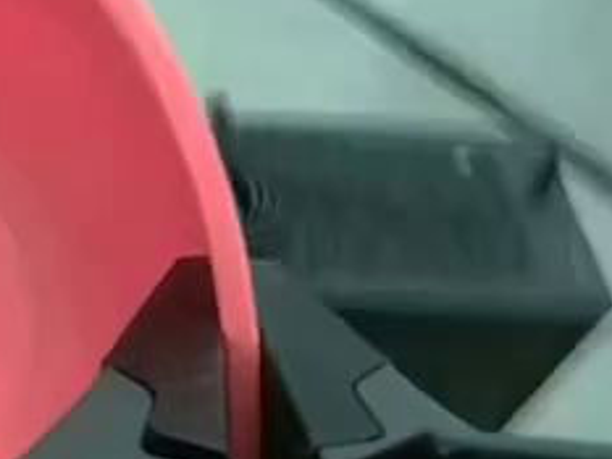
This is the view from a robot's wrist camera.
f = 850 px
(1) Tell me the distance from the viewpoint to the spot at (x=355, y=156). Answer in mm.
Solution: Close to 951 mm.
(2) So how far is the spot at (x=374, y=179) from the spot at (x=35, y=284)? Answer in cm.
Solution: It comes to 80.7 cm.
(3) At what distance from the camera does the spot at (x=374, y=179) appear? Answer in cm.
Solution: I'd say 93.6 cm.
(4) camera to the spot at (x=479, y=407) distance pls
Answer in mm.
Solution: Its depth is about 984 mm.
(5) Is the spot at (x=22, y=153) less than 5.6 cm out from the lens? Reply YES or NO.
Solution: NO
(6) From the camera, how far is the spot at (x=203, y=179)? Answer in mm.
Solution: 87 mm, roughly.
